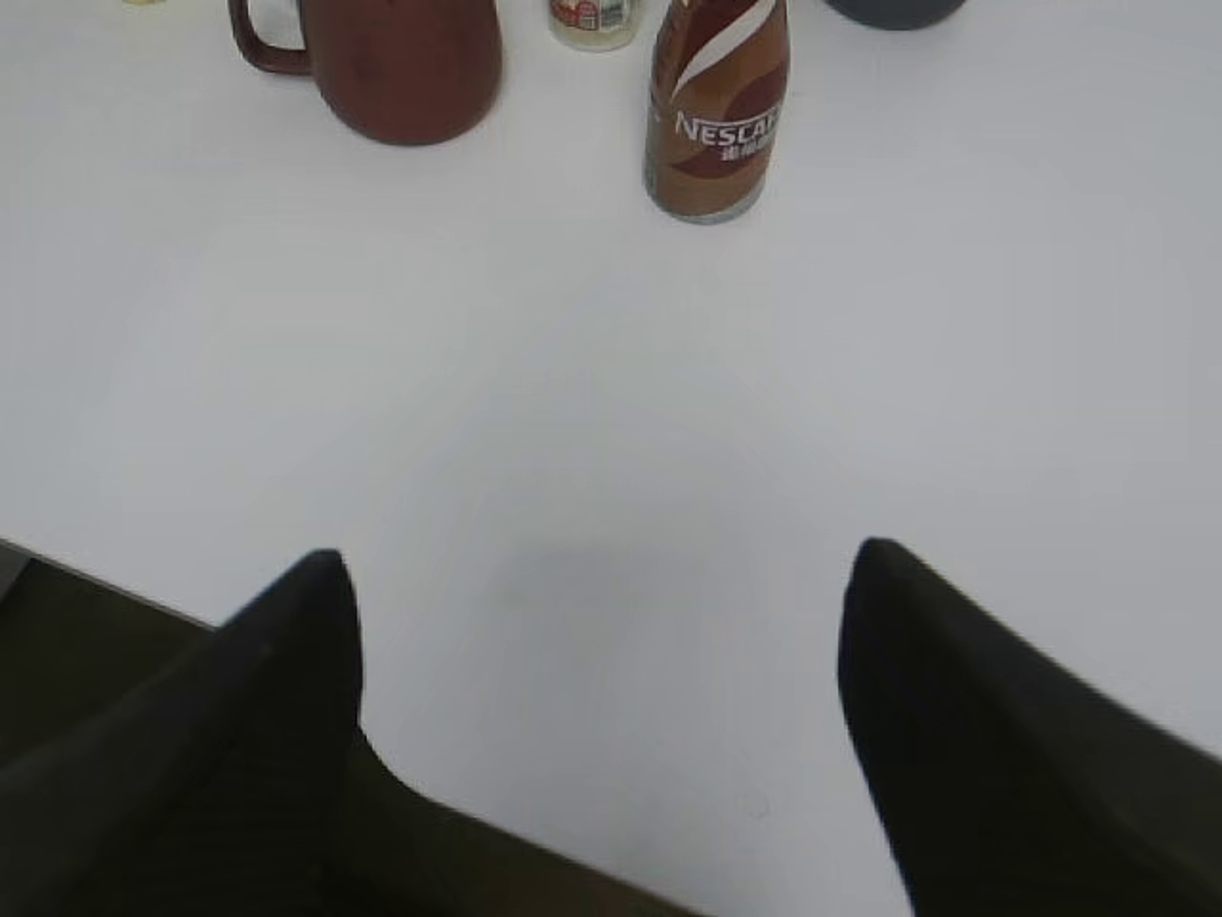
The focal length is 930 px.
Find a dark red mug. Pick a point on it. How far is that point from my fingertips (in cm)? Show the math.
Where the fingertips would meet: at (606, 620), depth ~ 12.1 cm
Dark red mug: at (405, 71), depth ~ 41.6 cm
Ahead = object depth - fingertip depth = 41.6 - 12.1 = 29.5 cm
Right of the fingertips ~ -9.1 cm
Down from the fingertips ~ -18.1 cm
Total distance = sqrt(ahead**2 + right**2 + down**2) = sqrt(29.5**2 + (-9.1)**2 + (-18.1)**2) = 35.8 cm
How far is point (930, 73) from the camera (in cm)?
46.8
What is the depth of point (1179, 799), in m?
0.07
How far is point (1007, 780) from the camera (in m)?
0.08
